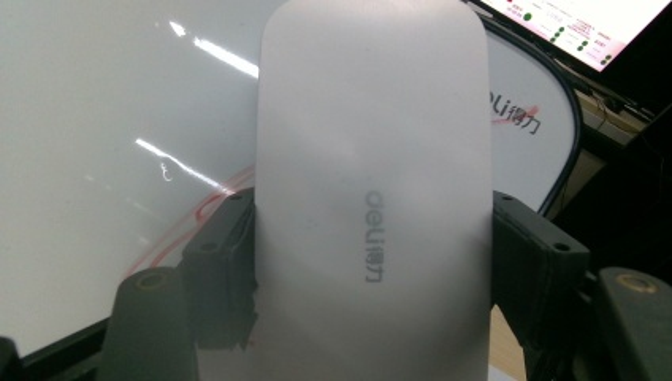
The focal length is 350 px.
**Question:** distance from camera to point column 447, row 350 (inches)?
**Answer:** ~3.3 inches

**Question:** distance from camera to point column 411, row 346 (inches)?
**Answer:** ~3.3 inches

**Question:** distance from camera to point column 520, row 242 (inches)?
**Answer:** ~2.9 inches

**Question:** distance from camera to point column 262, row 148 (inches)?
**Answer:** ~3.4 inches

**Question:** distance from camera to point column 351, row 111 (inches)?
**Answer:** ~3.3 inches

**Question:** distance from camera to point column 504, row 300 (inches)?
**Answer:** ~3.2 inches

